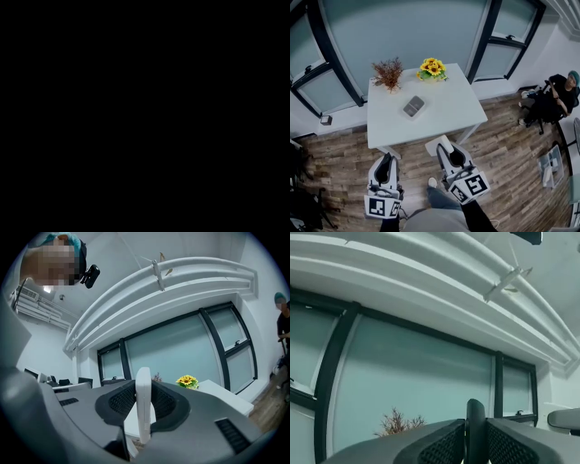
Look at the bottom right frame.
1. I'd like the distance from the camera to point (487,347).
142.5 centimeters.
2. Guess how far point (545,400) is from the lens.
127.9 centimeters.
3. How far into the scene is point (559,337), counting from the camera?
118.3 centimeters.
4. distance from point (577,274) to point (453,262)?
252.4 centimeters.
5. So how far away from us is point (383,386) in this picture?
105.2 centimeters.
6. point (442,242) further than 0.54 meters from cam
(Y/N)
Y.
